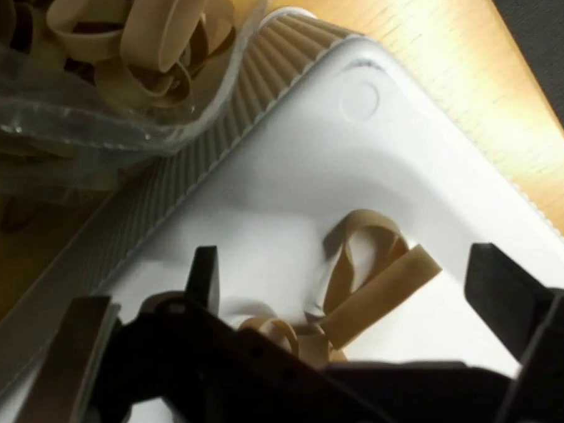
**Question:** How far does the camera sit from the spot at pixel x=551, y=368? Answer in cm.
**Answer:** I'd estimate 8.5 centimetres.

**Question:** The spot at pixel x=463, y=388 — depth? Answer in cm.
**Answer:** Looks like 8.8 centimetres.

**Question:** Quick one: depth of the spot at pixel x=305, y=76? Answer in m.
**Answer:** Somewhere near 0.155 metres.

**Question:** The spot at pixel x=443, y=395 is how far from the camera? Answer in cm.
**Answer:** Roughly 8.7 centimetres.

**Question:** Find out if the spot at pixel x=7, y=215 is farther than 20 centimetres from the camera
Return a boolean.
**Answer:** true

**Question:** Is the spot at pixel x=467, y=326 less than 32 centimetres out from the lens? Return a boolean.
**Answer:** true

